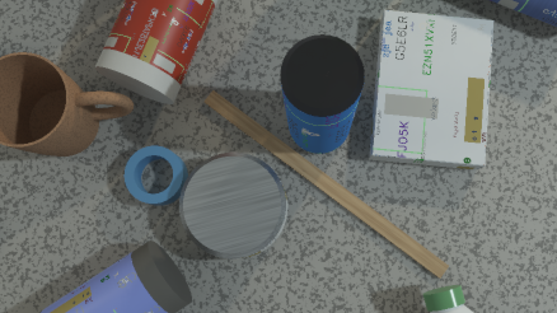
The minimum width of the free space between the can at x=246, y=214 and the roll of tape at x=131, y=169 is 0.2 inches.
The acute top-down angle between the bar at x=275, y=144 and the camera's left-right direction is 38°.
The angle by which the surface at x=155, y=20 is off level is 14°.
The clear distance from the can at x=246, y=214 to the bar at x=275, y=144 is 0.5 inches.
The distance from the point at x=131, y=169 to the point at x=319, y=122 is 7.1 inches.
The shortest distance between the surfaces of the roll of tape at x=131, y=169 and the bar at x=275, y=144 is 2.0 inches.
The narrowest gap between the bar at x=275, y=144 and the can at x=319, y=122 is 0.2 inches.
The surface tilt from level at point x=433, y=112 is 0°.
